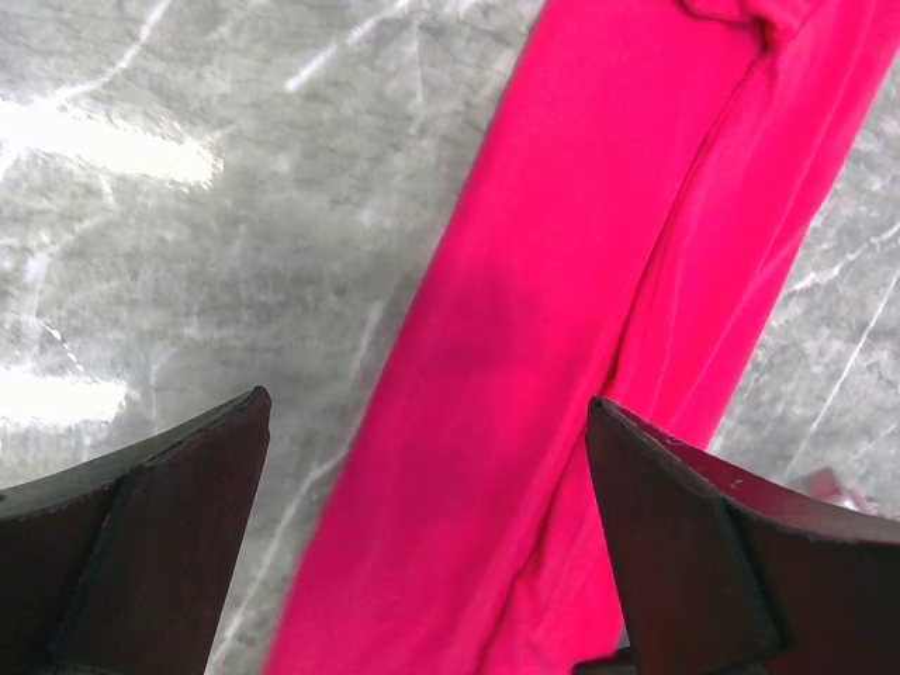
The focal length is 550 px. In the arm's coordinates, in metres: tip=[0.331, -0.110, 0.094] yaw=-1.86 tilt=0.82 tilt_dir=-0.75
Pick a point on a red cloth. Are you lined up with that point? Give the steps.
Red cloth: at (670, 137)
Spot straight below the gripper: (347, 353)
Offset right in the image ≈ 0.153 m
Offset up in the image ≈ 0.097 m
Image right, in the arm's axes = (cos(yaw), sin(yaw)) = (cos(-1.86), sin(-1.86)) = (-0.285, -0.958)
Image up, in the arm's axes = (-sin(yaw), cos(yaw)) = (0.958, -0.285)
Move = offset right · image right + offset up · image up = 0.153 · (-0.285, -0.958) + 0.097 · (0.958, -0.285) = (0.049, -0.174) m
Target = tip + move = (0.331, -0.110) + (0.049, -0.174) = (0.380, -0.284) m
Distance to move = √(0.049² + (-0.174)²) = 0.181 m
Lined up (within 0.02 m)? 0.181 ≥ 0.02, so no
